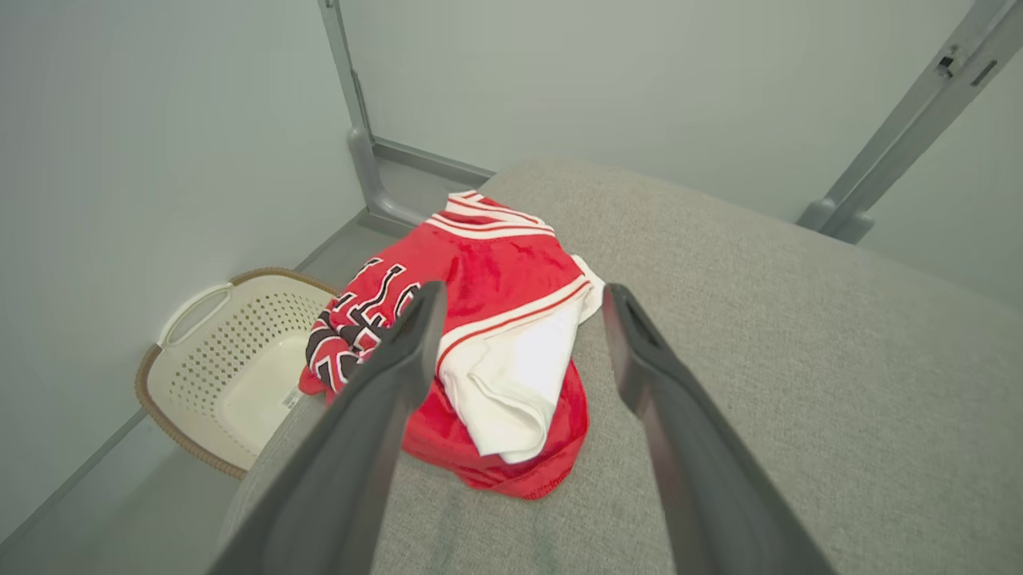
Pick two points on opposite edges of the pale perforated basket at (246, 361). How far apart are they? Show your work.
Actual span ≈ 19.8 cm
Endpoints: (173, 315), (292, 391)
Span in pixels = √((292 − 173)² + (391 − 315)²) = 141 px
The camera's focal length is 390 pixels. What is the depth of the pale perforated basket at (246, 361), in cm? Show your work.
Depth = focal length × actual span / span in pixels = 390 × 19.8 / 141 = 54.8 cm
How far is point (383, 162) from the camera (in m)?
0.952
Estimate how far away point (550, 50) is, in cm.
67.0
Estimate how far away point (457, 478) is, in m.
0.239
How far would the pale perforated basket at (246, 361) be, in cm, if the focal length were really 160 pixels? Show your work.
Depth = focal length × actual span / span in pixels = 160 × 19.8 / 141 = 22.5 cm
